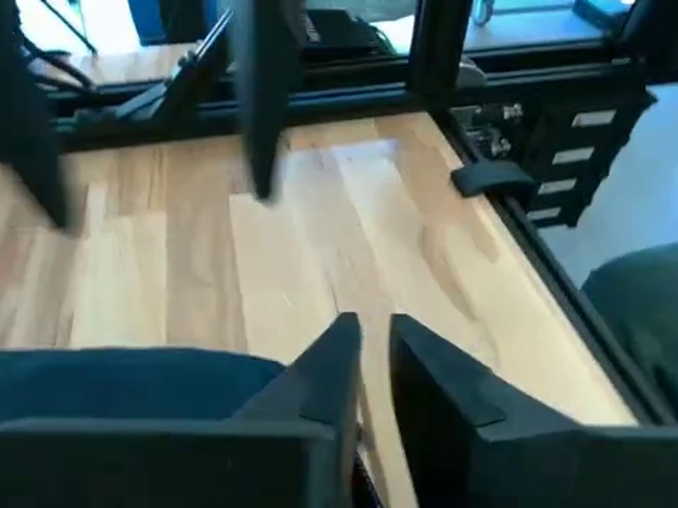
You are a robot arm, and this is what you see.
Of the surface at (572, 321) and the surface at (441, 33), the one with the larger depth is the surface at (441, 33).
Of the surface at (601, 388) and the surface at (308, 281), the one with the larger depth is the surface at (308, 281).
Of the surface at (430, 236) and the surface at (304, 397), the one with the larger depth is the surface at (430, 236).
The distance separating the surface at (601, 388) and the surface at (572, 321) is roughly 2 inches.
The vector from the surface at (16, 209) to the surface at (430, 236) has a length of 12 inches.
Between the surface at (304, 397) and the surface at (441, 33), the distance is 15 inches.
